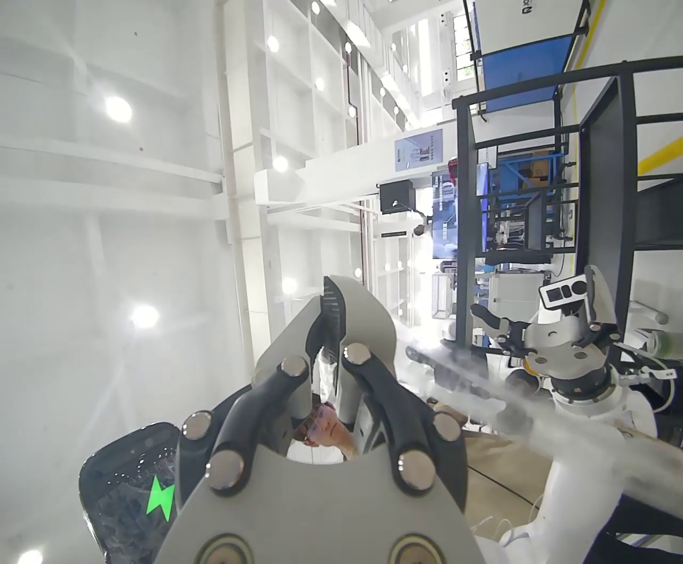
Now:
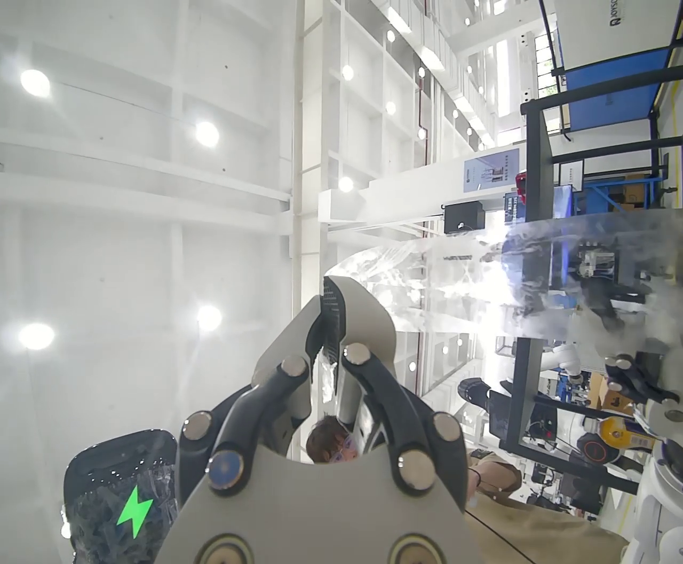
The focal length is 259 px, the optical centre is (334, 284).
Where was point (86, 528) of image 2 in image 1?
[116, 525]
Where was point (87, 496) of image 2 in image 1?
[109, 496]
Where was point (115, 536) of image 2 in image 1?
[149, 523]
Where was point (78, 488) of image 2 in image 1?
[96, 491]
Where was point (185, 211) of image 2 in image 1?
[99, 200]
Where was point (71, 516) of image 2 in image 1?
[95, 518]
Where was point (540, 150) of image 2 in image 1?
[468, 140]
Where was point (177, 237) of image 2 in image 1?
[93, 231]
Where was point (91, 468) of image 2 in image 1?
[104, 470]
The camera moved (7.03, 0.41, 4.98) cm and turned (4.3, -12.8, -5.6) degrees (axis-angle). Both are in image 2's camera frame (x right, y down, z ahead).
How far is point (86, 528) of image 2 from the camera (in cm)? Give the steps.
In image 1: (116, 525)
Lens distortion: too large to triangulate
Estimated depth ~ 28.0 cm
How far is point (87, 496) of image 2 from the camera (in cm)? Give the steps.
In image 1: (109, 496)
Lens distortion: too large to triangulate
Estimated depth ~ 30.4 cm
